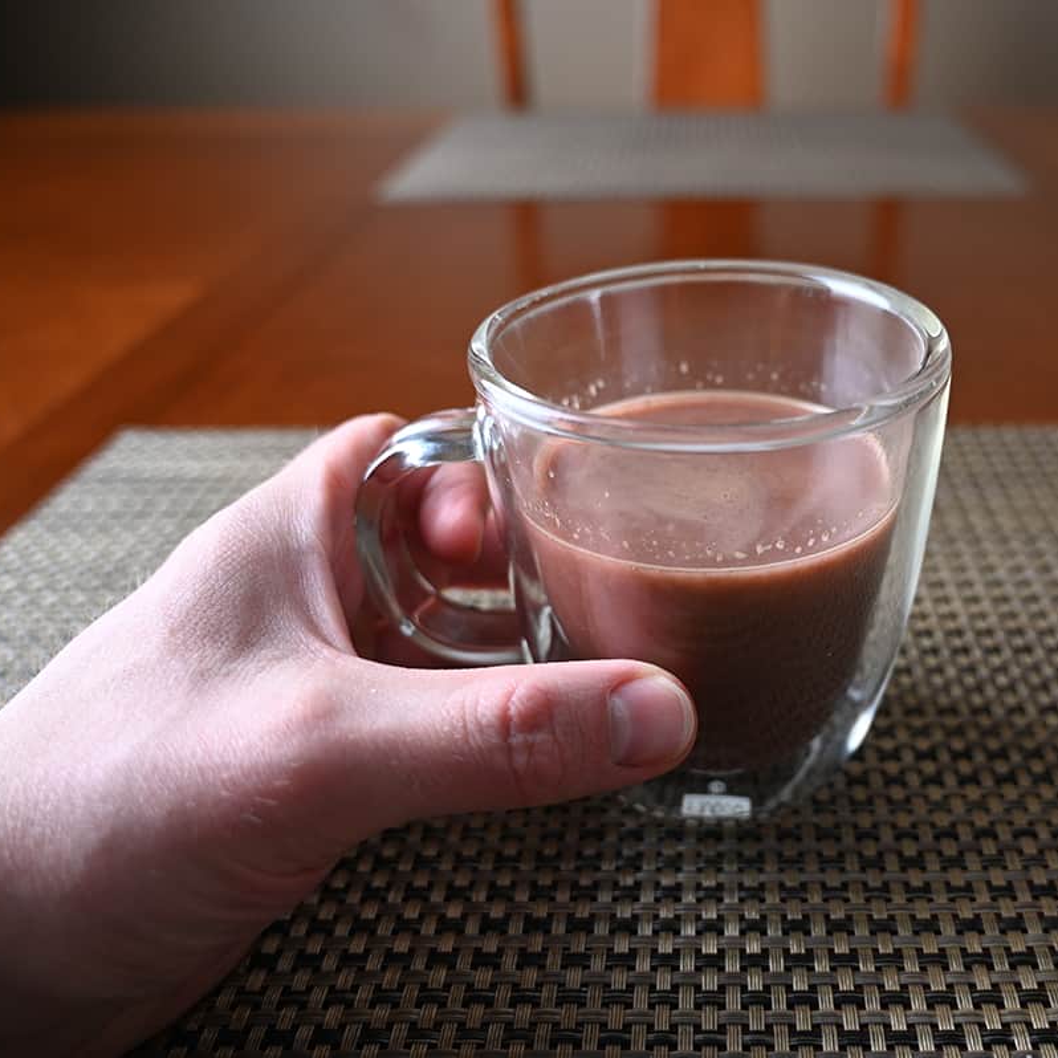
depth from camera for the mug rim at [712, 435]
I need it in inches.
About 12.4 in.

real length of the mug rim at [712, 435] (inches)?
About 3.8 in.

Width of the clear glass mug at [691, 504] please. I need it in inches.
About 4.9 in.

